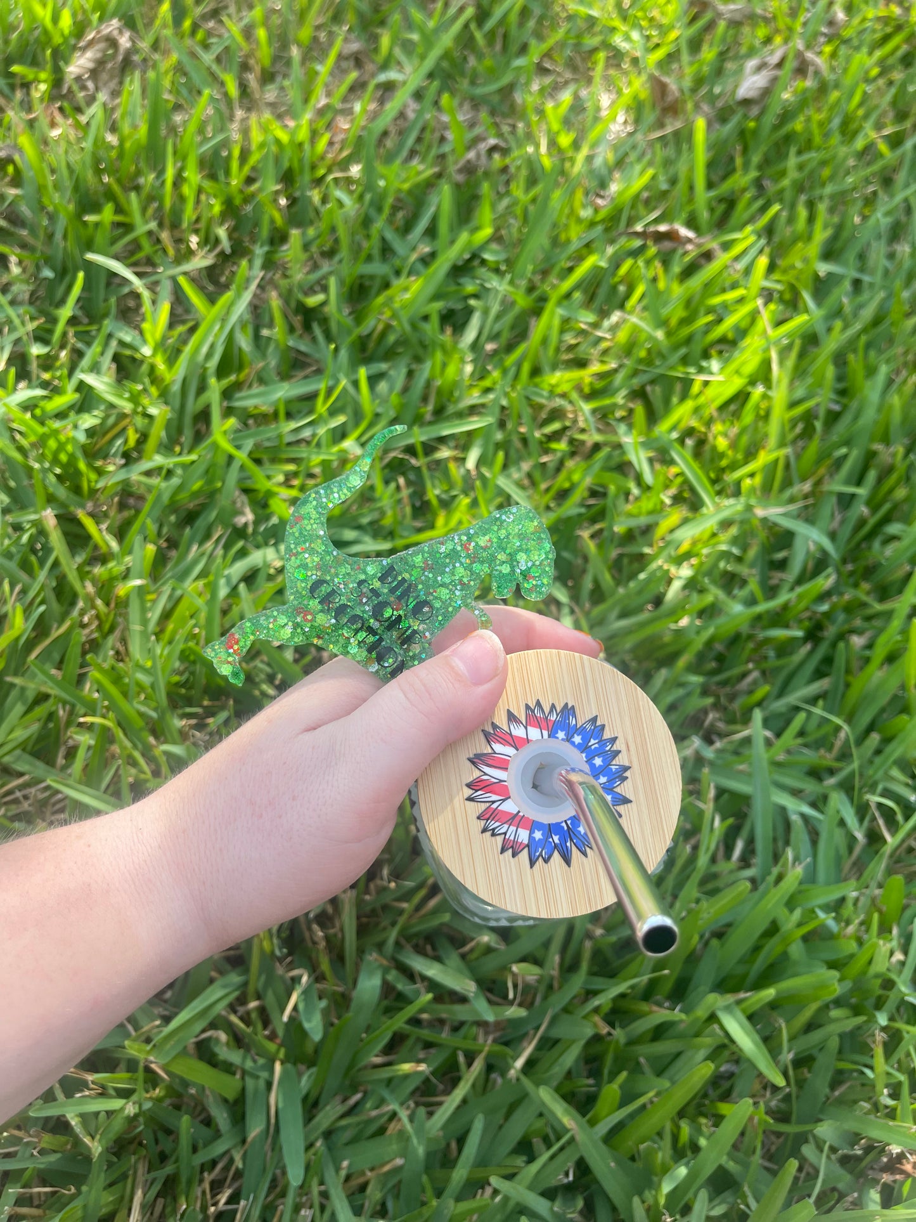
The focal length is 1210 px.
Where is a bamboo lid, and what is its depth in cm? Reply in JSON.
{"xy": [537, 822], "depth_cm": 33.1}
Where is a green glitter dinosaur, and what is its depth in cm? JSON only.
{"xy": [387, 585], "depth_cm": 33.6}
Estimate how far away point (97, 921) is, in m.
0.325
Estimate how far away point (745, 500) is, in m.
0.439
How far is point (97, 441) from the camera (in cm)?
43.3
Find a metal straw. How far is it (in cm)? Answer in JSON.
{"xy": [619, 863], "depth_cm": 26.0}
